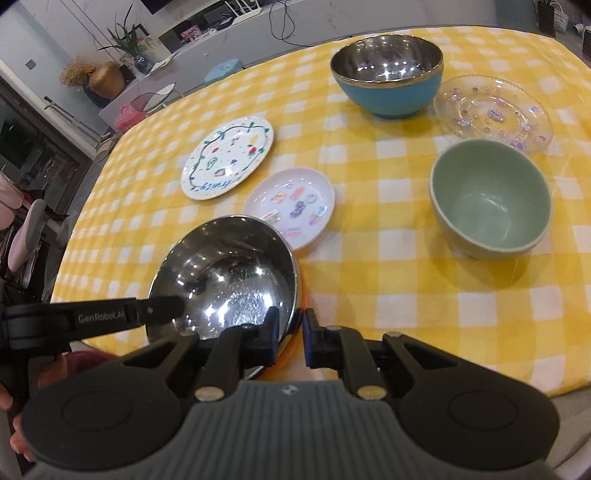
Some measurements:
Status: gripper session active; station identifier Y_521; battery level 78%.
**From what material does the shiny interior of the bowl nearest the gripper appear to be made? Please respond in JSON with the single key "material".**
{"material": "metal"}

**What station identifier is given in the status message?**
Y_521

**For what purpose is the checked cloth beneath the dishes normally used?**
Covering and protecting a table

**Depth estimate for the green bowl seen at (491, 199), please.**
Around 189 millimeters

**How much is the distance from the steel bowl seen at (228, 273) to the blue steel-lined bowl seen at (388, 74)?**
Around 290 millimeters

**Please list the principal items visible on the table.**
Bowls, plates and a checked tablecloth

